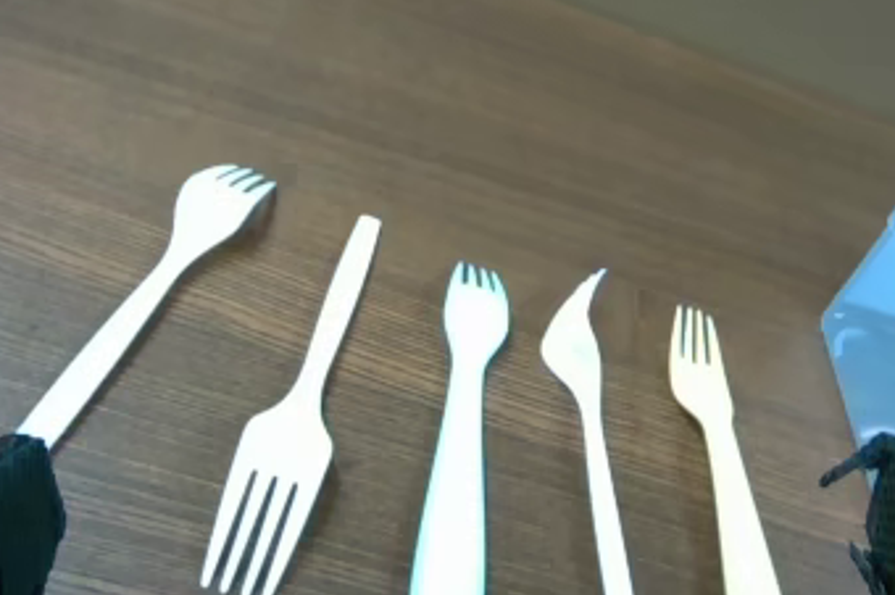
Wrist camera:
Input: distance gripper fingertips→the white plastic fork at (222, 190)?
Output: 26.0 cm away.
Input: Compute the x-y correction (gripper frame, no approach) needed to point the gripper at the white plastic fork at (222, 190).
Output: You'd move 9.6 cm to the left and 8.1 cm down.
